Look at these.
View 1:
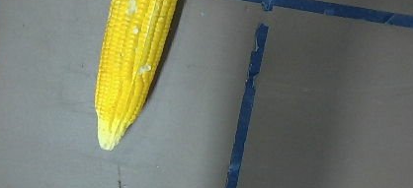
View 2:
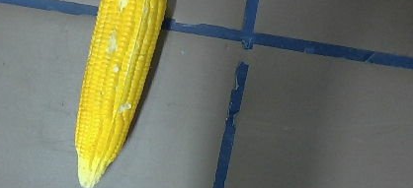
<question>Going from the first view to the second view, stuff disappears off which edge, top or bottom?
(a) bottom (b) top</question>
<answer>(a) bottom</answer>
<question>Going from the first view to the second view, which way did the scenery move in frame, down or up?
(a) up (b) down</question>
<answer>(b) down</answer>
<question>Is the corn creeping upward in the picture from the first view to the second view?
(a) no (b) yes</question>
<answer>(a) no</answer>
